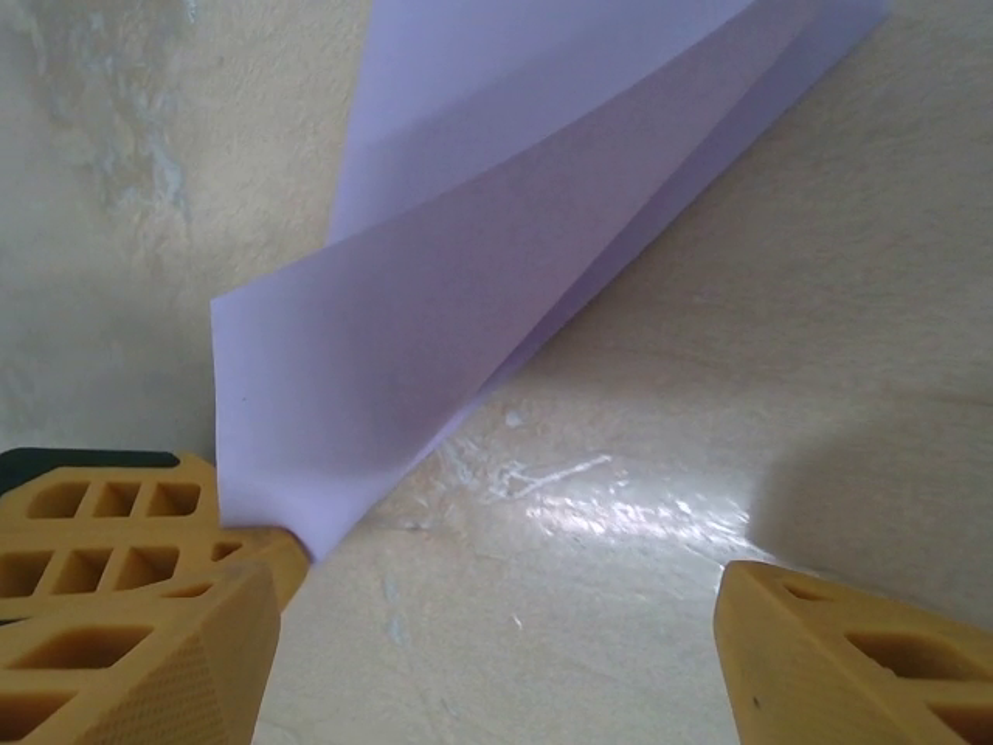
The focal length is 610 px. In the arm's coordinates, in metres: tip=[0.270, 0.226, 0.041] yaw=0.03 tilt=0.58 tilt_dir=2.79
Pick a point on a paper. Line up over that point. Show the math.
Paper: pixel (532, 138)
Going straight down, the gripper lands at: (577, 510)
Gap right in the image: about -0.010 m
Gap up in the image: about 0.067 m
Image right, in the arm's axes = (cos(yaw), sin(yaw)) = (cos(0.03), sin(0.03)) = (1.000, 0.030)
Image up, in the arm's axes = (-sin(yaw), cos(yaw)) = (-0.030, 1.000)
Move = gap right * image right + gap up * image up = -0.010 * (1.000, 0.030) + 0.067 * (-0.030, 1.000) = (-0.012, 0.067) m
New position = tip + move = (0.270, 0.226) + (-0.012, 0.067) = (0.258, 0.293) m
Length of the move = sqrt((-0.012)^2 + 0.067^2) = 0.068 m
Lined up to begin with (within 0.02 m)? 0.068 >= 0.02, so no
